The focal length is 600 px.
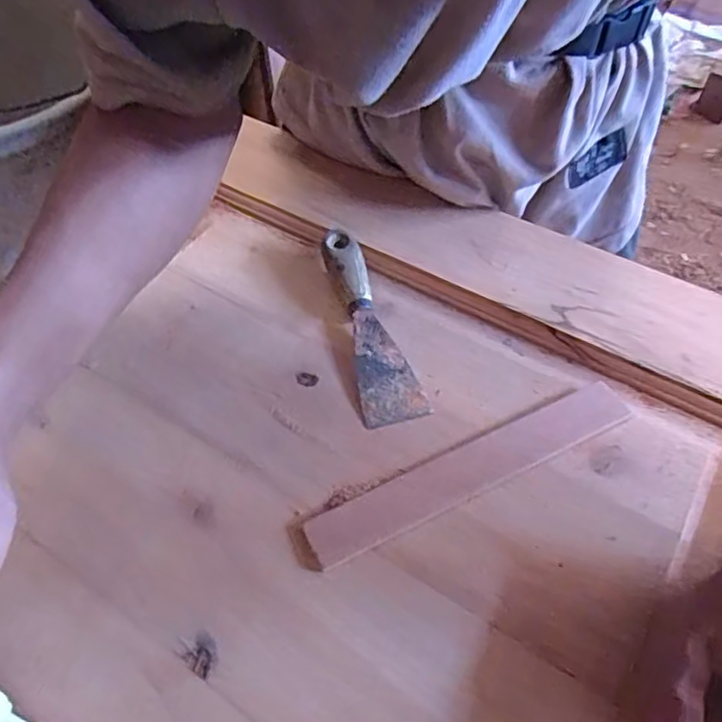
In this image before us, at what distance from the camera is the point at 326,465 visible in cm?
39.8

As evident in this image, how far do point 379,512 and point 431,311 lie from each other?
179 mm

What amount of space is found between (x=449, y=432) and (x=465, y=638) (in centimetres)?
13.1

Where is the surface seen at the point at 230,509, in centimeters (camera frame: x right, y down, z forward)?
(-8.4, 9.5, 38.7)

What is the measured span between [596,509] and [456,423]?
0.342 ft

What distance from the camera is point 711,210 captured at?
6.151ft

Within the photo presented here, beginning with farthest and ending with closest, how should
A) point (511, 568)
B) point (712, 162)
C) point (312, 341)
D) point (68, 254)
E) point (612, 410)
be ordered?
1. point (712, 162)
2. point (312, 341)
3. point (612, 410)
4. point (511, 568)
5. point (68, 254)

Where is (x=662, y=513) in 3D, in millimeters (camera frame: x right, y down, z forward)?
(189, 95, 375)

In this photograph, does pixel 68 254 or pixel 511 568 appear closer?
pixel 68 254

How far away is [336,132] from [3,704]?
18.80 inches

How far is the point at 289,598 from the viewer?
34.8 cm

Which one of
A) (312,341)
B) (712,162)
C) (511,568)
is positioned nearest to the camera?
(511,568)

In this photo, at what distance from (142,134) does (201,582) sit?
263 mm

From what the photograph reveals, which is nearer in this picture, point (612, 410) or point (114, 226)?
point (114, 226)

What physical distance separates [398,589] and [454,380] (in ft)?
0.515

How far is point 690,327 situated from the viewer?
0.452 metres

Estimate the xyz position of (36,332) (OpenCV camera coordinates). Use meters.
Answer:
(-0.167, -0.015, 0.312)

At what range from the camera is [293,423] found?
1.382ft

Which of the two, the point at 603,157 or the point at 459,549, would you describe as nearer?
the point at 459,549

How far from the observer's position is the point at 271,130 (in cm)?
57.0

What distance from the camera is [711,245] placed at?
1.767 metres

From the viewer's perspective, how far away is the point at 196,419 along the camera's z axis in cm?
43.3

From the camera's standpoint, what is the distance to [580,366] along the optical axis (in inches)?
17.52
